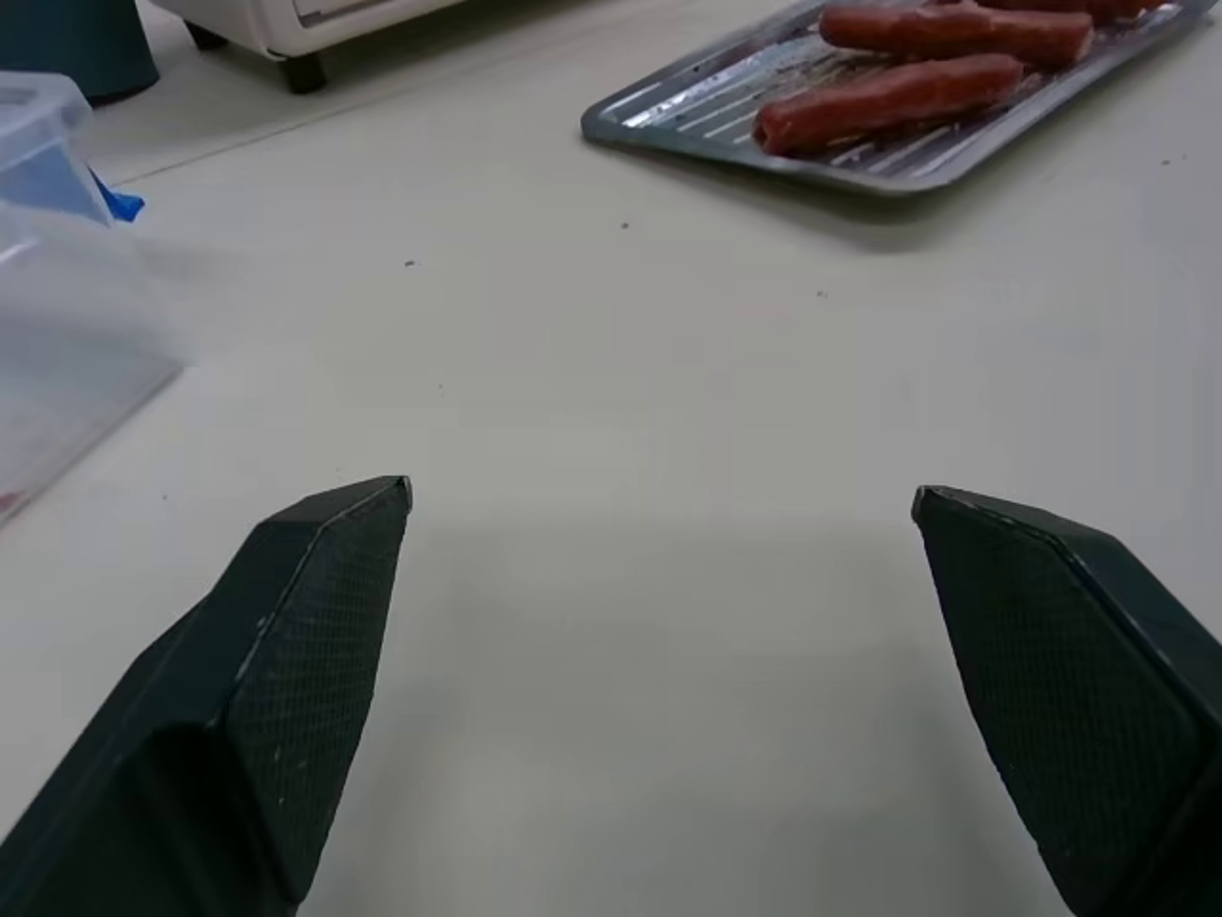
Does the sausage appear to the left or to the right of the tray seen at (x=694, y=109) in the frame?
=> right
Is the sausage narrow enough for a parallel gripper with a 1.4 inches stroke? (yes/no)
=> yes
